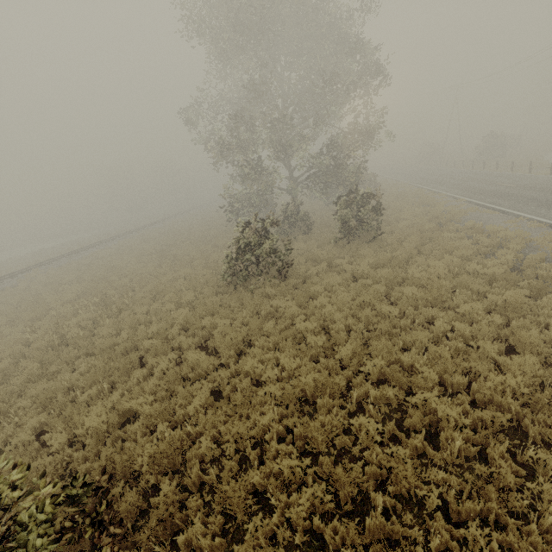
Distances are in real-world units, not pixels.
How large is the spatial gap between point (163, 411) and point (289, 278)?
743cm

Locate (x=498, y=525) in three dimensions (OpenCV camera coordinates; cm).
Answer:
(305, 342, 378)

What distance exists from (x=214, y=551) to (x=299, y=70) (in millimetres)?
27080

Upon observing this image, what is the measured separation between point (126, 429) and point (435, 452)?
21.2ft

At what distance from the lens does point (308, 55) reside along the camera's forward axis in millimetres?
19766

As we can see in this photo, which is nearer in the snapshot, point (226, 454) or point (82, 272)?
point (226, 454)

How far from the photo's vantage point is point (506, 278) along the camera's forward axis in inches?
345

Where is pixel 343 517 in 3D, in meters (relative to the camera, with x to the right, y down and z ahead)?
(1.03, 3.67, 4.21)

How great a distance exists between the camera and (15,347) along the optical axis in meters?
10.8

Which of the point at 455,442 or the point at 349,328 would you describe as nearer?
the point at 455,442

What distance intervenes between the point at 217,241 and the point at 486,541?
68.5 ft

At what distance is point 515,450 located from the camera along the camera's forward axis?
4590 millimetres

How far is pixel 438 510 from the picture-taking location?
4.06 m

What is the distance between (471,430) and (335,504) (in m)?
2.82

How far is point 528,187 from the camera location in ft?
62.0

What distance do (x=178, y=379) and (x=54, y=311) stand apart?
1033cm

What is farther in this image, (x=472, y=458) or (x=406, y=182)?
(x=406, y=182)

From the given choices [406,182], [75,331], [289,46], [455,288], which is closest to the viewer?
[455,288]

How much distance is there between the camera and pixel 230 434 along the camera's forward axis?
5730mm

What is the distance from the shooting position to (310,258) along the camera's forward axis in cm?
1408

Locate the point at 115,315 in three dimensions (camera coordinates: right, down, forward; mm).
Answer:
(-7258, 1771, 12453)

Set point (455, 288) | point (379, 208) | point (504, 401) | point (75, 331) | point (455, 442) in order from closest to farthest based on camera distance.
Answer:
point (455, 442), point (504, 401), point (455, 288), point (75, 331), point (379, 208)
